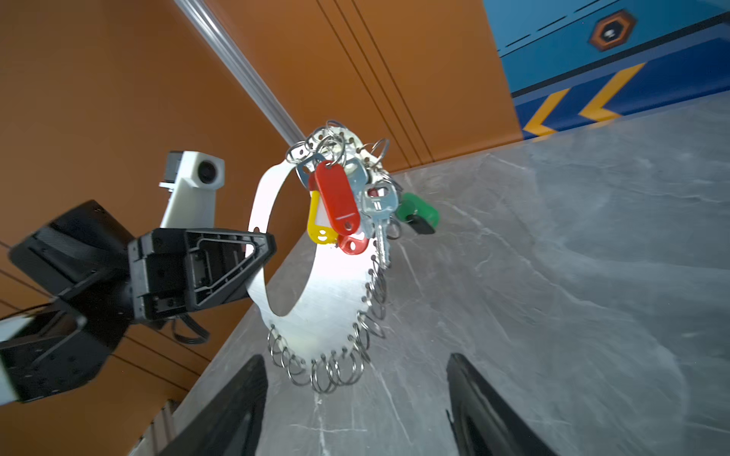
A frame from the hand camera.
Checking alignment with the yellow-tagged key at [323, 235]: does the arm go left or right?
Left
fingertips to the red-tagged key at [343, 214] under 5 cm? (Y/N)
N
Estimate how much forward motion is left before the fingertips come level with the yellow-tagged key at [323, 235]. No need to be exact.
10 cm
